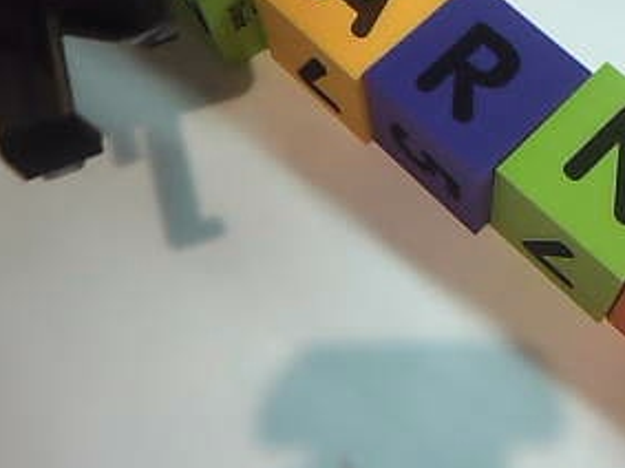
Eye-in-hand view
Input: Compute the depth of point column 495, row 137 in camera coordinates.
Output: 11.5 in
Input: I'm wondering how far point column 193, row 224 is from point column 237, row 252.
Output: 0.7 in
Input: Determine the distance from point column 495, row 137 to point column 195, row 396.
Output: 4.9 in
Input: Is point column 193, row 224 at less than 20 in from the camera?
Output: yes
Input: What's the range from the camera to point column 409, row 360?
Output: 12.9 in
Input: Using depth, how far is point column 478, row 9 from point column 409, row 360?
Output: 4.5 in
